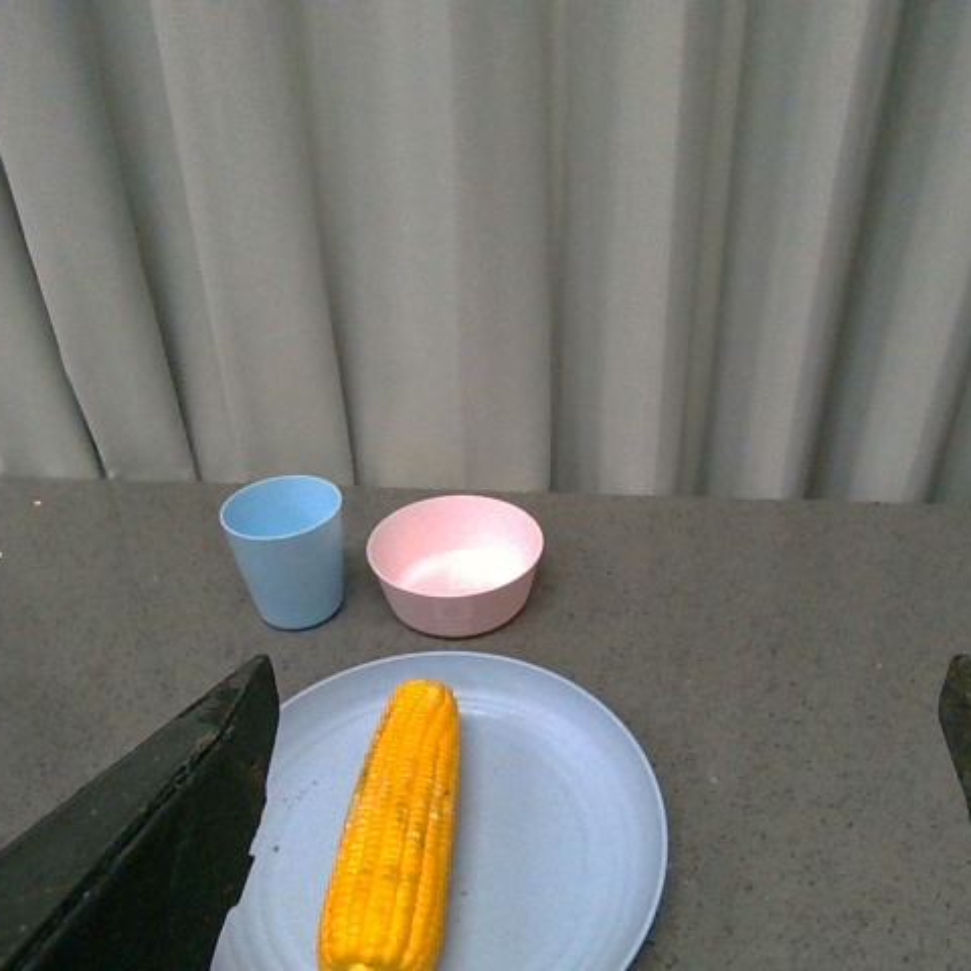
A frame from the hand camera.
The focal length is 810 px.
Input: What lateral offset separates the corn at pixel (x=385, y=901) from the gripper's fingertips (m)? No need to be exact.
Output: 0.06 left
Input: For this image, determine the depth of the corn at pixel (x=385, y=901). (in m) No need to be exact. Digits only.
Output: 0.31
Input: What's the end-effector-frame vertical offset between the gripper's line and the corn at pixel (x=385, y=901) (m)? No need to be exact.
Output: 0.23 down
